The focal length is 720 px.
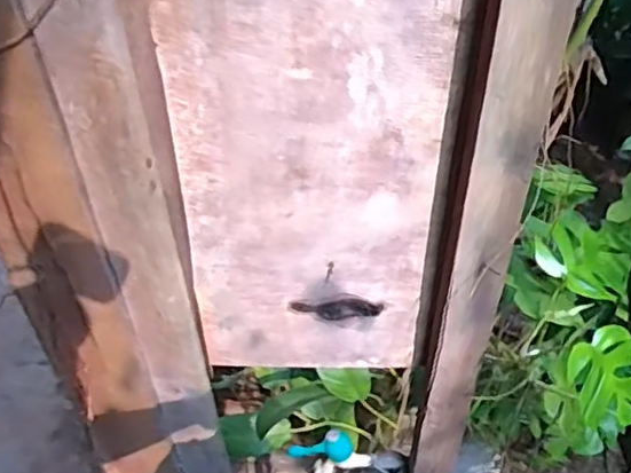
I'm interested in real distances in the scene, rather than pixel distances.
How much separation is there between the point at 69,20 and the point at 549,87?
36.3 centimetres

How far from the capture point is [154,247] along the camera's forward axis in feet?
2.282

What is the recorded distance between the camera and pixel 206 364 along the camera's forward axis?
2.791ft

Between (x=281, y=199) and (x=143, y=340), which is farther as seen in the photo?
(x=143, y=340)

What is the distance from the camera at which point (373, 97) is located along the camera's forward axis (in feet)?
2.015

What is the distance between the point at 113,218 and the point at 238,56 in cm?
19.3

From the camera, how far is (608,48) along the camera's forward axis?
213.7 centimetres

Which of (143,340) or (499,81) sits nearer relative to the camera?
(499,81)

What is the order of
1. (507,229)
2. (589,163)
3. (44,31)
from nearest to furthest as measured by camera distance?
1. (44,31)
2. (507,229)
3. (589,163)

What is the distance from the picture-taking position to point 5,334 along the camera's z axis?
167.8 centimetres

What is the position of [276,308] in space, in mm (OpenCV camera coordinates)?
(-43, 81, 805)

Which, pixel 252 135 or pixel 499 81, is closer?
pixel 499 81

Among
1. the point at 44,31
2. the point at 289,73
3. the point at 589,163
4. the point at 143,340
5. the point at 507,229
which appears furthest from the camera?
the point at 589,163

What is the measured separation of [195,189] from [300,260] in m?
0.133

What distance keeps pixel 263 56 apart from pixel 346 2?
8.2 centimetres

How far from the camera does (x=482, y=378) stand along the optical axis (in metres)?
1.089

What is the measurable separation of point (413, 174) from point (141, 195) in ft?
0.820

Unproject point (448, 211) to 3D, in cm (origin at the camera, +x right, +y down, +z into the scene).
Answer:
(13.2, -2.5, 70.5)

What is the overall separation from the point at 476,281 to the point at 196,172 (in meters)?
0.289

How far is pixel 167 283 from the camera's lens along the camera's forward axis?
2.400ft

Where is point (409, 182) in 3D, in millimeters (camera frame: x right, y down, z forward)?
(90, -51, 684)

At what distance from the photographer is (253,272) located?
2.539 ft

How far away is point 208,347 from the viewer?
84.7 centimetres
